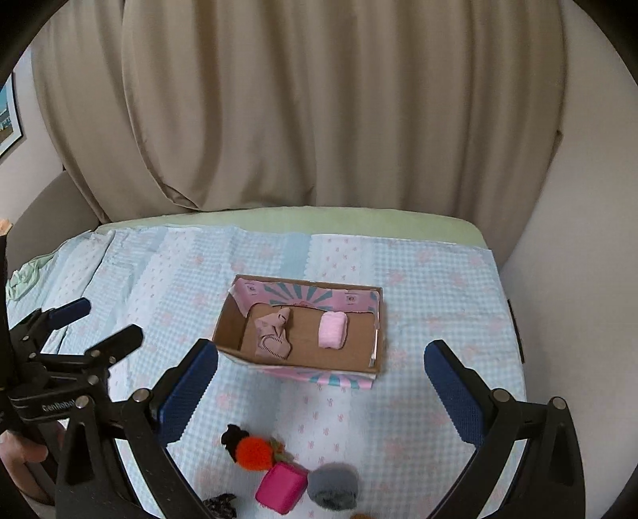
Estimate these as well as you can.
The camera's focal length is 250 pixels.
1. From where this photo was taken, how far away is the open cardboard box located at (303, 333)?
52.9 centimeters
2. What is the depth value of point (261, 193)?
81.7 centimeters
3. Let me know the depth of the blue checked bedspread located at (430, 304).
54.1 centimeters
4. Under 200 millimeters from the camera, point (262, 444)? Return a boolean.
false
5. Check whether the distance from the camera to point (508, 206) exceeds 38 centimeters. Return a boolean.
true
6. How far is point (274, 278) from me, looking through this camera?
50.9 centimeters
